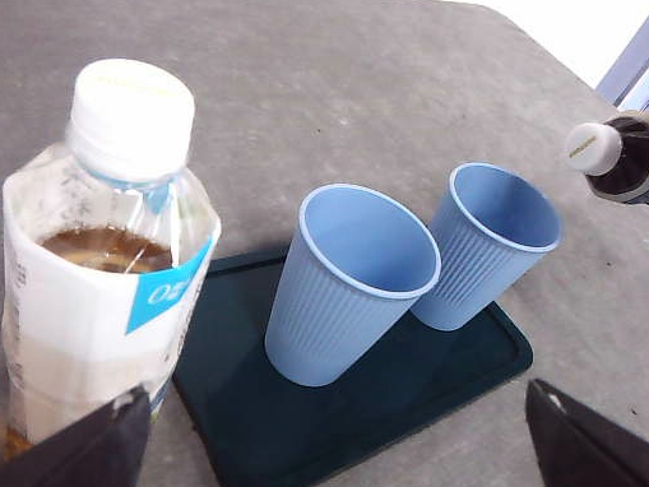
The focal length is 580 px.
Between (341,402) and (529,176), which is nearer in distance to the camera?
(341,402)

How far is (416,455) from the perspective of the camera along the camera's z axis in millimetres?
359

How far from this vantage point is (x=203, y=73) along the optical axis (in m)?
0.577

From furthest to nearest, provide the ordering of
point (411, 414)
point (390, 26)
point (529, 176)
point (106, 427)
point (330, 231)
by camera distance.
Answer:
point (390, 26), point (529, 176), point (411, 414), point (330, 231), point (106, 427)

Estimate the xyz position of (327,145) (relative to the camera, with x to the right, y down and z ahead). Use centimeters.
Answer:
(0.3, -9.5, 56.6)

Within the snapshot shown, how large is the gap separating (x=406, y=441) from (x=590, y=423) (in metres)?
0.284

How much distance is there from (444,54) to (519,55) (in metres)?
0.181

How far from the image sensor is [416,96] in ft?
2.322

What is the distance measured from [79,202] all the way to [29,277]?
0.027 metres

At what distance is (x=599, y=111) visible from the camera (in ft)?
2.941

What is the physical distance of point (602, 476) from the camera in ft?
0.292

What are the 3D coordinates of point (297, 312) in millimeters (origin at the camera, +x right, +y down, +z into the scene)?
(-15, 39, 320)

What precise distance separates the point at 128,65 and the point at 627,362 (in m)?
0.485

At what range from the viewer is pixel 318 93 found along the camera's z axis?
0.629m

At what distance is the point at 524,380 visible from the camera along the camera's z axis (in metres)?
0.438

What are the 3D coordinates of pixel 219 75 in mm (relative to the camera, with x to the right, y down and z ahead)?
(-103, -166, 584)

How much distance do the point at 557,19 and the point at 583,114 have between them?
45.2 centimetres

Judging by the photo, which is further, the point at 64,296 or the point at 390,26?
the point at 390,26

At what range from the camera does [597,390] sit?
18.00 inches

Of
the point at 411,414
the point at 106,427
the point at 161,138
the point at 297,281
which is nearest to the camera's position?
the point at 106,427

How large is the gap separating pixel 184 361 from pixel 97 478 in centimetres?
25.0

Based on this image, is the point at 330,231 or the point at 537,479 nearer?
the point at 330,231

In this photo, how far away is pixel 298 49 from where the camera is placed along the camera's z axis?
0.685 m
